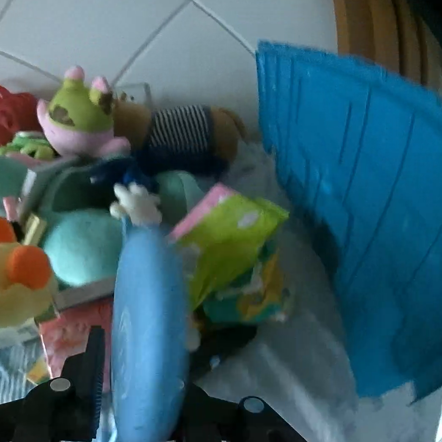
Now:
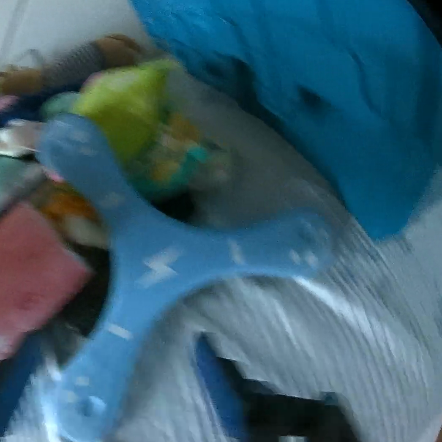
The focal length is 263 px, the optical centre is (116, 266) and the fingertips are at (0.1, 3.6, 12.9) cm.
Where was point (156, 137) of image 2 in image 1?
[250, 273]
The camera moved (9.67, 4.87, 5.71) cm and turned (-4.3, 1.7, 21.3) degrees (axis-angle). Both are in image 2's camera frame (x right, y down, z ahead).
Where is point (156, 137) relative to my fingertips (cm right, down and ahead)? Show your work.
Same point in image 1: (250, 273)
Lens distortion: too large to triangulate
Estimated depth ≈ 21.4 cm
Right of the camera ≈ 3.6 cm
Down from the camera ≈ -11.5 cm
Offset = (right, down, depth) − fingertips = (3.6, -11.5, 21.4) − (0.1, 3.6, 12.9) = (3.5, -15.1, 8.5) cm
Is that point where the fingertips would close? no
